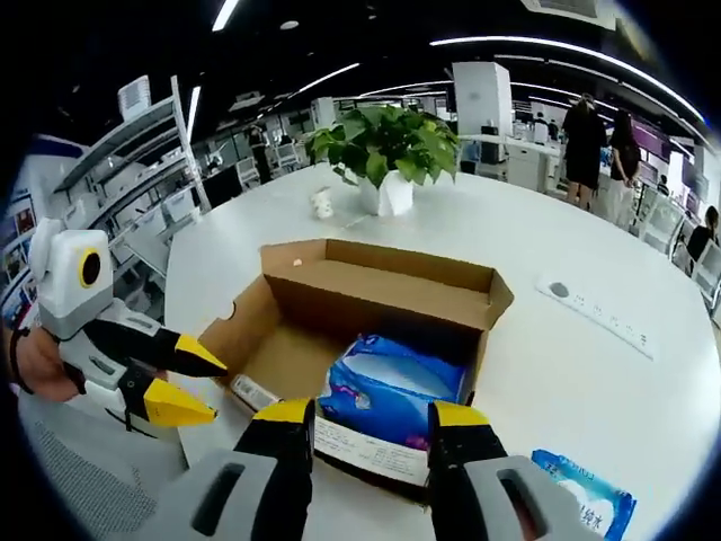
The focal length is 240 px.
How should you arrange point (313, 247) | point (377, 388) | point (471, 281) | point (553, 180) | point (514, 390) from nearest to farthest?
point (377, 388)
point (514, 390)
point (471, 281)
point (313, 247)
point (553, 180)

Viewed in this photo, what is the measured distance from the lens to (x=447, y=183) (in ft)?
2.623

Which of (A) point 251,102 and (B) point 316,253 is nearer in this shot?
(B) point 316,253

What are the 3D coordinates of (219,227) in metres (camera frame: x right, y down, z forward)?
(-0.645, -0.272, 0.847)

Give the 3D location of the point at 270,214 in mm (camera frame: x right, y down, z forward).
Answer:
(-366, -280, 795)

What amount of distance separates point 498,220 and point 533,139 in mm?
4926

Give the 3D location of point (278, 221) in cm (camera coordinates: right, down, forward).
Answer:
(-30.0, -22.8, 72.2)

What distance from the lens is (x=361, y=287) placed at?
0.930 feet

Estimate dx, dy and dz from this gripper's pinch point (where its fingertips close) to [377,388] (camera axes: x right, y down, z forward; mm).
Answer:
(-4, 31, 71)

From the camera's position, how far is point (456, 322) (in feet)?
0.671

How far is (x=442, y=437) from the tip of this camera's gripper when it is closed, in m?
0.055

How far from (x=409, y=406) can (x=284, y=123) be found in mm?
6557

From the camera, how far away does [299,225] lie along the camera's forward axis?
65.5cm

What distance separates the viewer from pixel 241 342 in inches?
11.44

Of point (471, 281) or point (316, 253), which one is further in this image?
point (316, 253)

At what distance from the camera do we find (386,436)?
0.182 m

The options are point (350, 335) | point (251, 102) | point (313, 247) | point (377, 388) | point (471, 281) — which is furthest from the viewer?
point (251, 102)

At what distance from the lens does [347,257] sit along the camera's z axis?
0.420 meters

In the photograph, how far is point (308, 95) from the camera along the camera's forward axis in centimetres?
438.9

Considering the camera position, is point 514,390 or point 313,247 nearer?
point 514,390

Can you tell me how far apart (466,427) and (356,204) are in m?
0.717

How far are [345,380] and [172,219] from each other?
6.976 feet

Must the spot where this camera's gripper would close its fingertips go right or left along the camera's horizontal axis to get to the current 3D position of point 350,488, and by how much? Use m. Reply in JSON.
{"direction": "left", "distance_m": 0.030}

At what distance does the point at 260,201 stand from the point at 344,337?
3.206ft

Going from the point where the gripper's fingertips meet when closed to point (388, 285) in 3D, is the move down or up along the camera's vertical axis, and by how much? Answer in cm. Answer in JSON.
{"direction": "up", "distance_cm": 6.2}

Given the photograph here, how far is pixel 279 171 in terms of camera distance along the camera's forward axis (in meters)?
4.298

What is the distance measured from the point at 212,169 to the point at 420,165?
6.086 metres
